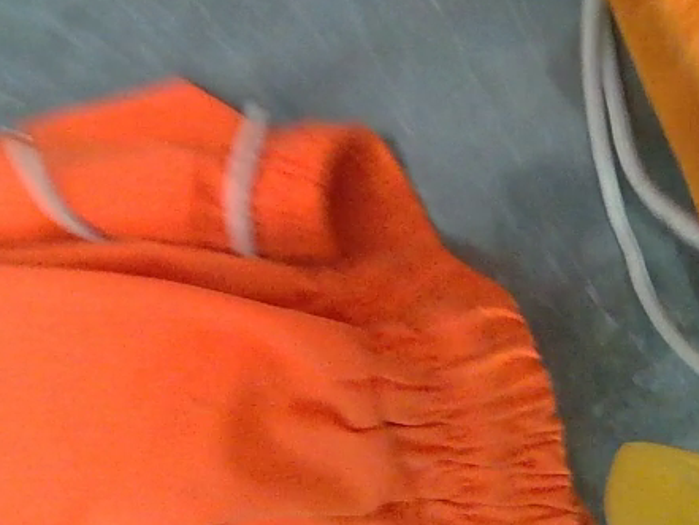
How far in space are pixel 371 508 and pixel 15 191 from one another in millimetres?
157

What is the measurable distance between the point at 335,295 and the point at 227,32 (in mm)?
109

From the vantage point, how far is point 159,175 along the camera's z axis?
0.632 ft

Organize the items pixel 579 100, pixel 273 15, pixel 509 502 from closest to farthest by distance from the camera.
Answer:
1. pixel 509 502
2. pixel 579 100
3. pixel 273 15

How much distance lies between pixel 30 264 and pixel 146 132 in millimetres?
63

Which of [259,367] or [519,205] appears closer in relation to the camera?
[259,367]

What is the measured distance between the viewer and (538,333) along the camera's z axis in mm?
202

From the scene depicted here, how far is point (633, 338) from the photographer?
7.63 inches

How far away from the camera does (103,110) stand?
0.764 ft

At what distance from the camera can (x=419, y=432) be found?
0.170m

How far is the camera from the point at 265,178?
186 mm

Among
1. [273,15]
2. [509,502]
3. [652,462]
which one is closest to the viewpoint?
[652,462]

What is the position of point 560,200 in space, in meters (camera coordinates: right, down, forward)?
(0.064, -0.019, 0.196)

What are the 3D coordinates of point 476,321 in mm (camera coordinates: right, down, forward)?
(33, 15, 166)

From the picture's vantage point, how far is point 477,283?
0.177 meters

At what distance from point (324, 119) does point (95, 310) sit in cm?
9.9

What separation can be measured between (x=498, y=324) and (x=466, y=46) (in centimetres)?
9.1

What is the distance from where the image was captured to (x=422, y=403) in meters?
0.169

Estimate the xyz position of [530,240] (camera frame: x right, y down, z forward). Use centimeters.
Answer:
(5.6, -0.7, 19.9)

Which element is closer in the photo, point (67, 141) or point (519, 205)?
point (519, 205)

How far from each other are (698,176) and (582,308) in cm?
5.6

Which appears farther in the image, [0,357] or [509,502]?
[0,357]

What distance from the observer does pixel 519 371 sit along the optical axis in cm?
16.5
